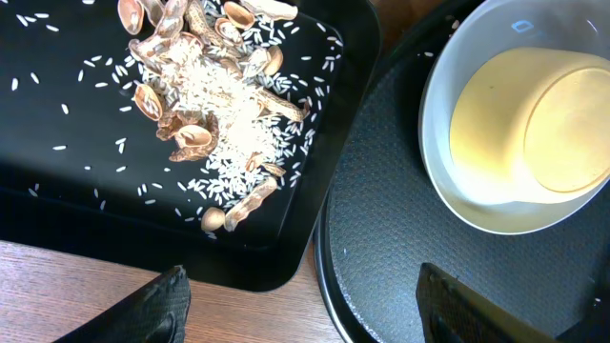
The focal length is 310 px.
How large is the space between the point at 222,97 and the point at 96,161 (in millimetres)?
94

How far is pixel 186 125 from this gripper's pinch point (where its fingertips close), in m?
0.12

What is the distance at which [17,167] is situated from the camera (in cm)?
19.1

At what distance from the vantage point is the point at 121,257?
7.30 inches

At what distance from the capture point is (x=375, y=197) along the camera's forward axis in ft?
0.79

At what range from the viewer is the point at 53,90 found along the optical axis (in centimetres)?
18.5

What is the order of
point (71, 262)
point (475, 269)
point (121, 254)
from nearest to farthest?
1. point (121, 254)
2. point (71, 262)
3. point (475, 269)

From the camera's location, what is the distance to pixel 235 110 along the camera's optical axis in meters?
0.20

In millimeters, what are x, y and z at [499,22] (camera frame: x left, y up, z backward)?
(-139, 107, -219)

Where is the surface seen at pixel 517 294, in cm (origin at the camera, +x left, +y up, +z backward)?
(-20.1, -11.6, -29.1)

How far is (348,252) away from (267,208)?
7.5cm

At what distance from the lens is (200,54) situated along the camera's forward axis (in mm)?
185

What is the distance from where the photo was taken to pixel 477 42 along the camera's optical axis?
218mm

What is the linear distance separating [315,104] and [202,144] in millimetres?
82

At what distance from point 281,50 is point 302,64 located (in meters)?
0.02

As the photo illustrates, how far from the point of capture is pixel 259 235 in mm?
230

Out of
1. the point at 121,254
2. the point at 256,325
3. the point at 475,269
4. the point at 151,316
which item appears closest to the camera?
the point at 151,316

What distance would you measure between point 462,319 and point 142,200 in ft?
0.66

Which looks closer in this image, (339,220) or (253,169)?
(253,169)

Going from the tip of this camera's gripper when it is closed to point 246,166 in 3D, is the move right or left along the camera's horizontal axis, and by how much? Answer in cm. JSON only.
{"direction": "left", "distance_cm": 4.0}

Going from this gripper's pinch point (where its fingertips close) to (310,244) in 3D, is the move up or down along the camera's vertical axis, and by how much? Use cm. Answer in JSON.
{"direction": "down", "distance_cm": 2.2}

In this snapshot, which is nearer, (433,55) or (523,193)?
(523,193)

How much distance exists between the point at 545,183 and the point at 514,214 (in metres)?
0.09

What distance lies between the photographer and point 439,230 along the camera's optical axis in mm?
259

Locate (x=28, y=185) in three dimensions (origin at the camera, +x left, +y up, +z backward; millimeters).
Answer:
(176, -8, -194)

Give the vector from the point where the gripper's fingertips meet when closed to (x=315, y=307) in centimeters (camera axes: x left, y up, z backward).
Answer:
(-0.9, -7.8, -15.9)

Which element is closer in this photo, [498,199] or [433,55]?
[433,55]
